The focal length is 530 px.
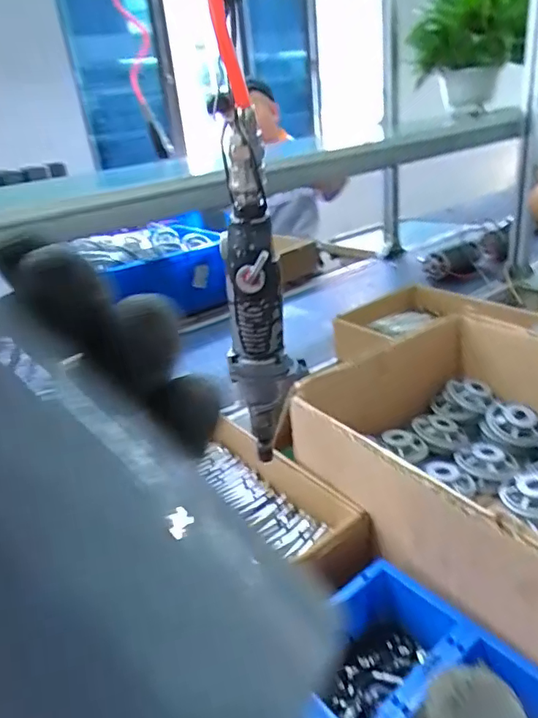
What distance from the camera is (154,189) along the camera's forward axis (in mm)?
803

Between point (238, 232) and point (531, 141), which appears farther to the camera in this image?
point (531, 141)

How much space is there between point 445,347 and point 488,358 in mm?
71

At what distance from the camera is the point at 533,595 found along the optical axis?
424 mm

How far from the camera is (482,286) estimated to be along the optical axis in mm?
1424

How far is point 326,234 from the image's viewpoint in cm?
214.7

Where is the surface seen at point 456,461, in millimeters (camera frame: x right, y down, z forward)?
(259, 142, 728)

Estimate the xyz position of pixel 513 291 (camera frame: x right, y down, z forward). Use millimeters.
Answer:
(661, -183, 1424)

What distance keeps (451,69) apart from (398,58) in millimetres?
153

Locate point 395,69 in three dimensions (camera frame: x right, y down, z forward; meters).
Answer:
(0.358, -0.816, 1.486)

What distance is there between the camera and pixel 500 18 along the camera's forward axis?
135.5 centimetres

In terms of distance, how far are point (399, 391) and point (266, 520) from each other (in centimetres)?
33.9

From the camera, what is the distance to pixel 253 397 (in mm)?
406

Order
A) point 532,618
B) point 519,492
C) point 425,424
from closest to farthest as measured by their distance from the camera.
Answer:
point 532,618 → point 519,492 → point 425,424

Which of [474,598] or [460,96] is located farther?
[460,96]

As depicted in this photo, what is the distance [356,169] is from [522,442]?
0.633 meters

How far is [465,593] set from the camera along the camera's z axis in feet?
1.588

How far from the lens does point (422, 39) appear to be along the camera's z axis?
1.494 m

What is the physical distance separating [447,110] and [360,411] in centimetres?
107.4

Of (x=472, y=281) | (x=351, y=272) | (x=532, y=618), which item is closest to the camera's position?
(x=532, y=618)

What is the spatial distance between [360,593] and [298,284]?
1184 mm

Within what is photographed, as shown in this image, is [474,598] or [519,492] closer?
[474,598]

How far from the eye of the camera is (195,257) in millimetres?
1390
